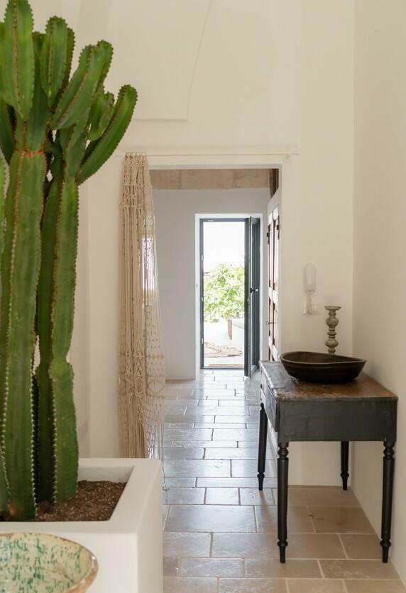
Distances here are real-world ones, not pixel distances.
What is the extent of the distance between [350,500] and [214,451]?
4.36 feet

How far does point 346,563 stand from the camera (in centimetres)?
320

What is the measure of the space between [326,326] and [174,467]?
1441 mm

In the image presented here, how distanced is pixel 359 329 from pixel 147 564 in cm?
222

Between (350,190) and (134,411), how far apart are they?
1.92m

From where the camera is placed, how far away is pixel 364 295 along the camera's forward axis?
3963mm

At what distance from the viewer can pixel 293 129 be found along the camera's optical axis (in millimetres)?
4328

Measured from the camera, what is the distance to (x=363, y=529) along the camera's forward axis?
3622mm

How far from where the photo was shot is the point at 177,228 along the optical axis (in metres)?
8.47

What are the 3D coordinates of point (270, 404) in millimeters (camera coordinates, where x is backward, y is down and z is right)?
(-3526, 546, 342)

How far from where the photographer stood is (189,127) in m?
4.39

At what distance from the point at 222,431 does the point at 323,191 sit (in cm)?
238

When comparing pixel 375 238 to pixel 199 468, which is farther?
pixel 199 468

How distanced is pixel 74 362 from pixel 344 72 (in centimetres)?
236

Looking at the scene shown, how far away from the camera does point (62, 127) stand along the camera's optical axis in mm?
2325

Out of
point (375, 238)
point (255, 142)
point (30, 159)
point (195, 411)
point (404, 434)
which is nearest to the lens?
point (30, 159)

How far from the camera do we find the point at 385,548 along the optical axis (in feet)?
10.5

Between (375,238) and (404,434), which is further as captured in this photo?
(375,238)

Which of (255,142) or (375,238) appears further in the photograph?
(255,142)

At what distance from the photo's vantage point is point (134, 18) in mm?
4123

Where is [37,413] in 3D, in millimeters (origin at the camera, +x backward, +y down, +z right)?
(-2528, 423, -601)

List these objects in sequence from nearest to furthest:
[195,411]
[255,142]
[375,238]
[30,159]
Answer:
[30,159] < [375,238] < [255,142] < [195,411]

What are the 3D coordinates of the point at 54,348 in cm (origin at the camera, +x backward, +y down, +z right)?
(-241, 18, -51)
